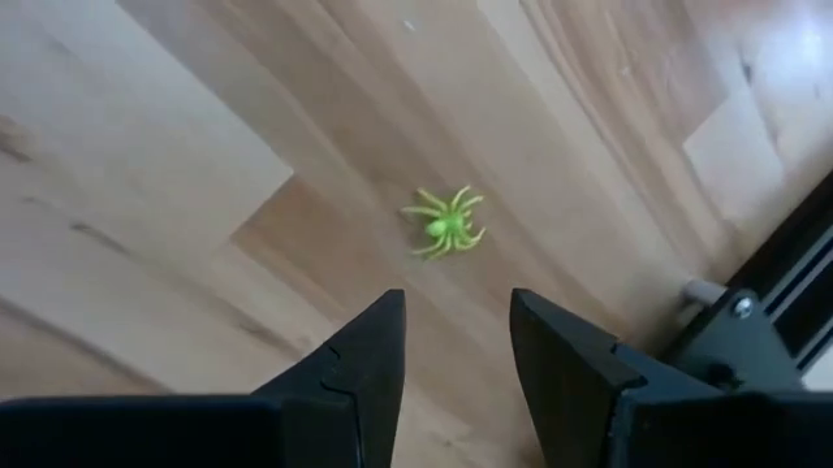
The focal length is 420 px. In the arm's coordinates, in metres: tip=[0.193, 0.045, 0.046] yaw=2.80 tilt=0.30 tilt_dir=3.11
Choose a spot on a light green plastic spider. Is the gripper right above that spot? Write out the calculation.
Light green plastic spider: at (445, 225)
Where the gripper would land: (409, 242)
Gap right in the picture: about 0.015 m
Gap up in the picture: about 0.005 m
Picture right, in the arm's axes = (cos(yaw), sin(yaw)) = (cos(2.80), sin(2.80)) = (-0.942, 0.335)
Picture up, in the arm's axes = (-sin(yaw), cos(yaw)) = (-0.335, -0.942)
Move = gap right * picture right + gap up * picture up = 0.015 * (-0.942, 0.335) + 0.005 * (-0.335, -0.942) = (-0.016, 0.000) m
New position = tip + move = (0.193, 0.045) + (-0.016, 0.000) = (0.177, 0.045) m
Distance to move = sqrt((-0.016)^2 + 0.000^2) = 0.016 m
Lined up (within 0.02 m)? 0.016 < 0.02, so yes
